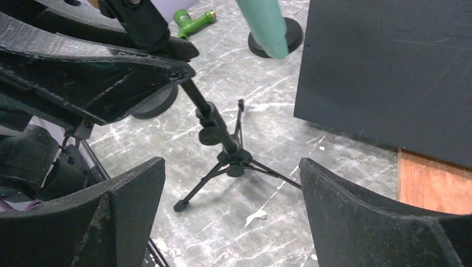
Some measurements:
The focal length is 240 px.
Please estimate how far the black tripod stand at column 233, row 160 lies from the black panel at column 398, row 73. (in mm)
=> 203
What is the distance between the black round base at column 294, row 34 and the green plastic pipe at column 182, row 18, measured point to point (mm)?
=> 277
